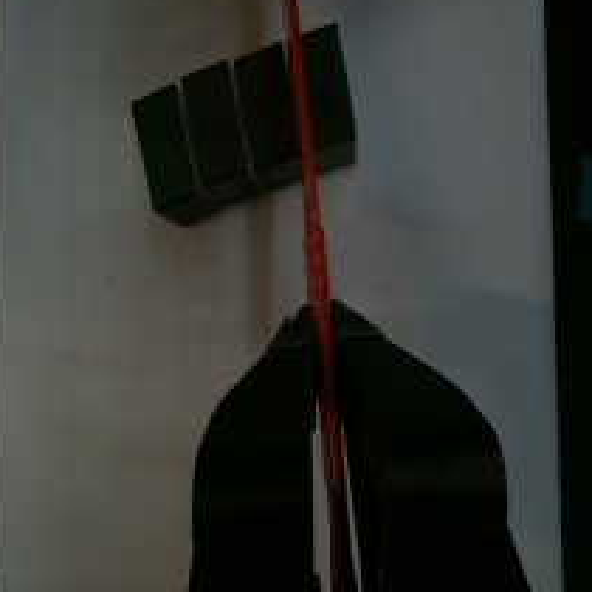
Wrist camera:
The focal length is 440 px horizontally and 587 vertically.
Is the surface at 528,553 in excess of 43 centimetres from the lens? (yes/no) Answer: No.
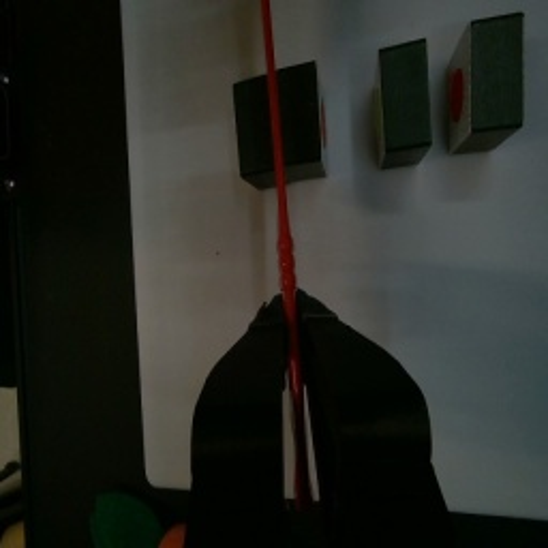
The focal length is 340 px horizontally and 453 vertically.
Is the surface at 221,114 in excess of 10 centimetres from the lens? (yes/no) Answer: Yes.
